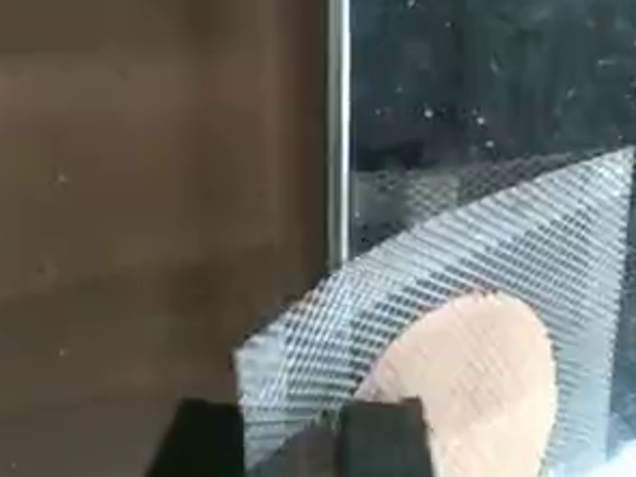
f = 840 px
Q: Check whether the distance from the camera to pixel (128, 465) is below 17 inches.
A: yes
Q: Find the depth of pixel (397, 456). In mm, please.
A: It's roughly 126 millimetres from the lens.
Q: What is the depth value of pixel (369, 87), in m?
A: 0.170 metres or so.
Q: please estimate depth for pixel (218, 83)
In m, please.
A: Its depth is about 0.159 metres.
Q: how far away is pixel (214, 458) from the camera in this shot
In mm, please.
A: The camera is 122 millimetres from pixel (214, 458).
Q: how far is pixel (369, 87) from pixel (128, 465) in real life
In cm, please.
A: About 9.7 centimetres apart.
